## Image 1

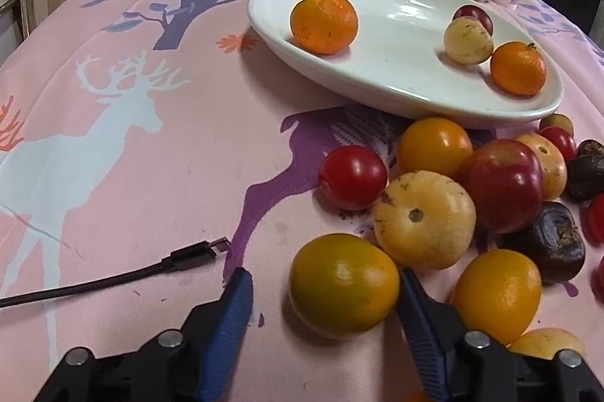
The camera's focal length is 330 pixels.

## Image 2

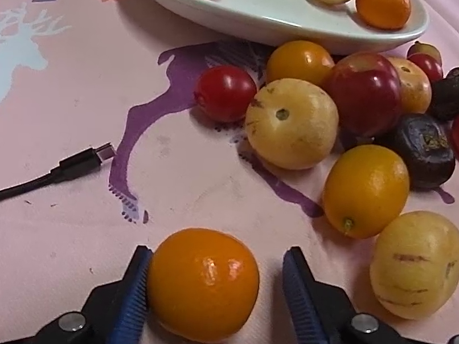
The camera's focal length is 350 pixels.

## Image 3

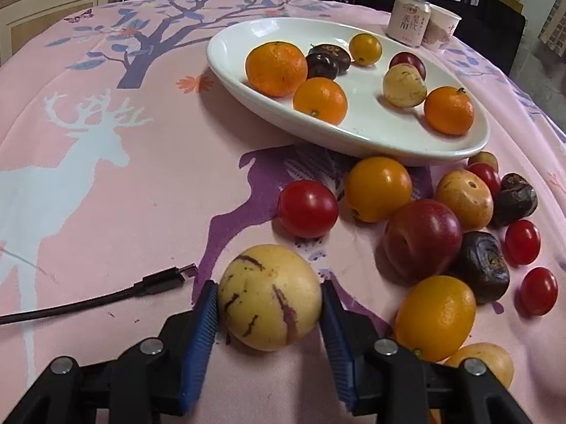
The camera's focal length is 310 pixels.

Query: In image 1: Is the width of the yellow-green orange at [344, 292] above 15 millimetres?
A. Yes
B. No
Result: A.
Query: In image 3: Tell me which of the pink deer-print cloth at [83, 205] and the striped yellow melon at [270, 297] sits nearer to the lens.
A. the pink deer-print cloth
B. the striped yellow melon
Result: B.
